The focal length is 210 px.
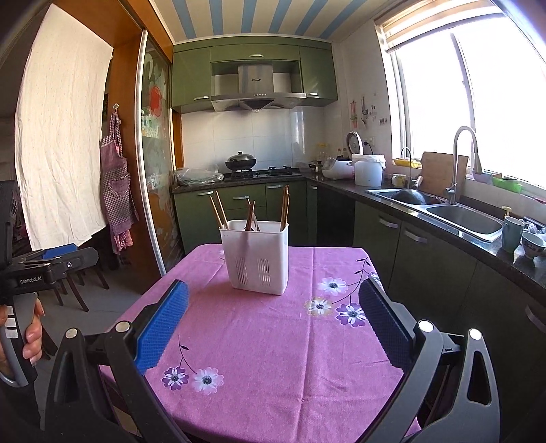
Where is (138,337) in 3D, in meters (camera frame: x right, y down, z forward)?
(-0.054, 0.046, 0.064)

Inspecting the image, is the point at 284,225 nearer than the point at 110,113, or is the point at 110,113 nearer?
the point at 284,225

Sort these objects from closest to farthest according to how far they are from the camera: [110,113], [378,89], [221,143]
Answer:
[110,113], [378,89], [221,143]

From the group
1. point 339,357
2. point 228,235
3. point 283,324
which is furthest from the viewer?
point 228,235

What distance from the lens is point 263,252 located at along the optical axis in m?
0.427

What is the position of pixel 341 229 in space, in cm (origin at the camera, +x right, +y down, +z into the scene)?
(47.6, 3.4, 138.4)

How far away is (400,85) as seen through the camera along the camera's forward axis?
121.3cm

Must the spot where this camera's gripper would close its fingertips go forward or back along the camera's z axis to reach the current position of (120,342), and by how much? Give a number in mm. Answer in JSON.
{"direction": "back", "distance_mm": 73}

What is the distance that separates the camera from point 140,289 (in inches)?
59.33

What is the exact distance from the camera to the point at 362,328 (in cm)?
33.6

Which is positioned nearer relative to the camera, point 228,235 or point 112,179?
point 228,235

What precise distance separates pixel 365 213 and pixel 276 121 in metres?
1.746

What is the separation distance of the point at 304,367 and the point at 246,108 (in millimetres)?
2348

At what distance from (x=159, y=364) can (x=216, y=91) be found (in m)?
2.526

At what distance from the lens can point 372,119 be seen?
1.562m

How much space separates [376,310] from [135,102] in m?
1.586

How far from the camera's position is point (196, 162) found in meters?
2.242

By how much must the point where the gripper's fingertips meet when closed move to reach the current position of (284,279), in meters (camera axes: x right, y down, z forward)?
(0.027, 0.083, 0.320)

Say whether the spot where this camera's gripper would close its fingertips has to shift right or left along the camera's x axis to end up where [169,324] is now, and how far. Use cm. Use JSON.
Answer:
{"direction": "left", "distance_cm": 5.3}

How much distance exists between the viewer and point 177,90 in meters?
1.631

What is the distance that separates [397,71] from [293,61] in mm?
1077

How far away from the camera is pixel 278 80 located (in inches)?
82.35

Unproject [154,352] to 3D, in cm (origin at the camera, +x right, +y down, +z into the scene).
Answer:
(-5.2, 5.7, 7.1)

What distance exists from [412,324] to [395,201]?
3.194 ft

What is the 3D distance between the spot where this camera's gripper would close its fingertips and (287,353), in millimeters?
251

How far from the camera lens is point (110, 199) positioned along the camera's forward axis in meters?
1.107

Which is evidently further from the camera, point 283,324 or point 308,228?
point 308,228
